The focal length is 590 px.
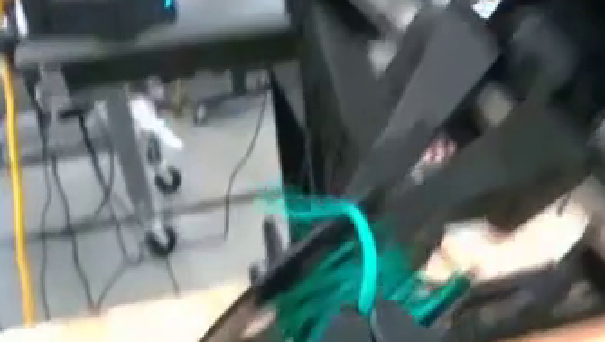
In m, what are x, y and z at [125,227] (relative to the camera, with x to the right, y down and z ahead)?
(-0.703, 0.226, 2.332)

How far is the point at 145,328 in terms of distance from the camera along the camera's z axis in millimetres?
582

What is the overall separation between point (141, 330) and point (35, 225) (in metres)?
2.108

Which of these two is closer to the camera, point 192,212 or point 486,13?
point 486,13

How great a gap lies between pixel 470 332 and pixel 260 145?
2.618 metres

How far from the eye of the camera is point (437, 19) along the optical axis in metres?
0.186

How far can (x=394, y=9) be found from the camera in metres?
0.208

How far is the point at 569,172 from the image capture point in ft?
0.563

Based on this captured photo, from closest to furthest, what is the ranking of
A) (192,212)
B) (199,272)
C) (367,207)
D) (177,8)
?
(367,207), (177,8), (199,272), (192,212)

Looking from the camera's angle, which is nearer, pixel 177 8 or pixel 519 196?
pixel 519 196

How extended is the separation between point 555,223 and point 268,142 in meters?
2.498

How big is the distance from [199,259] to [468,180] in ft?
6.543

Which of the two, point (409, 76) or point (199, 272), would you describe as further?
point (199, 272)

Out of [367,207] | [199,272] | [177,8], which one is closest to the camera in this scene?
[367,207]

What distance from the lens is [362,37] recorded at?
0.754 ft

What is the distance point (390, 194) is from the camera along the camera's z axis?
0.573 ft

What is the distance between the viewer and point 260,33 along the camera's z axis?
0.746 metres

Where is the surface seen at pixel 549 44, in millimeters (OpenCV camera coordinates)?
(76, -38, 181)

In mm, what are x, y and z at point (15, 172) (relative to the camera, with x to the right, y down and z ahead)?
(-406, 4, 837)

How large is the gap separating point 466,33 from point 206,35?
588 mm

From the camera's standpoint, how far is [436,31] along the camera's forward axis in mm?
184

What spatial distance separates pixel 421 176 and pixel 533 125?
36 mm

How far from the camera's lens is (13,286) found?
2061 mm
